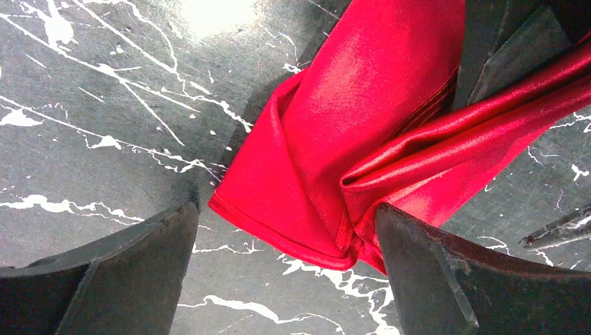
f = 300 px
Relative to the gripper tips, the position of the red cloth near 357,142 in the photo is higher.
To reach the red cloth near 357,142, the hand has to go right.
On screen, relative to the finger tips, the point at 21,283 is lower.
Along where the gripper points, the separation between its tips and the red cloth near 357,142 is 1.8 cm.
